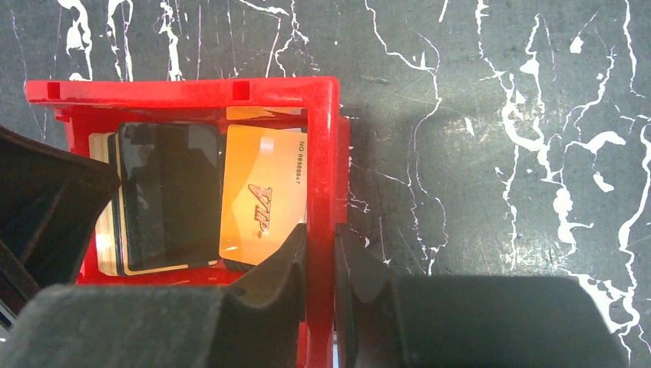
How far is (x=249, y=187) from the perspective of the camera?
18.2 cm

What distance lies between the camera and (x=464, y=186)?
18.0 cm

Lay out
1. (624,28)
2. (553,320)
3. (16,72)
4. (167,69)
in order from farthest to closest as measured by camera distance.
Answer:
(16,72)
(167,69)
(624,28)
(553,320)

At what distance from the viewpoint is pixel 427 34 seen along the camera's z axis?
0.17m

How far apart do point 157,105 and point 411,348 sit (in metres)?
0.14

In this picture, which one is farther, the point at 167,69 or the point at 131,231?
the point at 167,69

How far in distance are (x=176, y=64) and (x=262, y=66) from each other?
0.06 m

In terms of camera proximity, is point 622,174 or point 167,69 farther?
point 167,69

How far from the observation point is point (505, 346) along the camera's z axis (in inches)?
1.19

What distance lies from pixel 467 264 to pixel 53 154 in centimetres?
19.9

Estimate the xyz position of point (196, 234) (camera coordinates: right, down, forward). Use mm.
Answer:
(-79, 29, 203)

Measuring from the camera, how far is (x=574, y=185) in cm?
16.6

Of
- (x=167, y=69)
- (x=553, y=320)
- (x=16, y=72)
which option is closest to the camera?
(x=553, y=320)

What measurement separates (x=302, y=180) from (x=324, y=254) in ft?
0.20

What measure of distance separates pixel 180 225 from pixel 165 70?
102 mm

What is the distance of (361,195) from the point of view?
0.19 m

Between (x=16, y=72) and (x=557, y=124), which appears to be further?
(x=16, y=72)

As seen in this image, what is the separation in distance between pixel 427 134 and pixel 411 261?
2.87 inches

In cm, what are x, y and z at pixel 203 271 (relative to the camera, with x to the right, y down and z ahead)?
(-7.6, 5.2, 20.5)

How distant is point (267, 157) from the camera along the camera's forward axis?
6.96 inches

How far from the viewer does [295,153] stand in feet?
0.57

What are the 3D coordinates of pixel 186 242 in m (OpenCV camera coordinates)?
(-0.084, 0.033, 0.201)

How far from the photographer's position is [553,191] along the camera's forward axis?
0.555 feet
